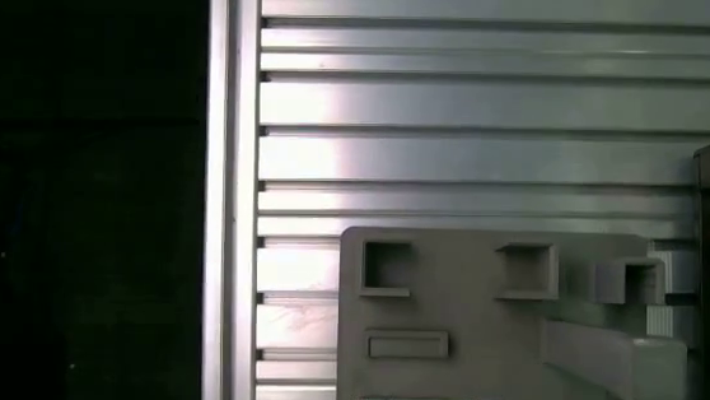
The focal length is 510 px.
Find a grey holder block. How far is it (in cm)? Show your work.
Pixel: (641, 370)
Edge pixels: (610, 393), (620, 331)
Span in the image = √((620 − 610)² + (393 − 331)²) = 63 px
Actual span ≈ 2.8 cm
Depth = focal length × actual span ÷ span in the image = 510 × 2.8 ÷ 63 = 22.7 cm
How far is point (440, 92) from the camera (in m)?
0.364
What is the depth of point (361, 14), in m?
0.365
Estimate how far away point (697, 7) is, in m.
0.370
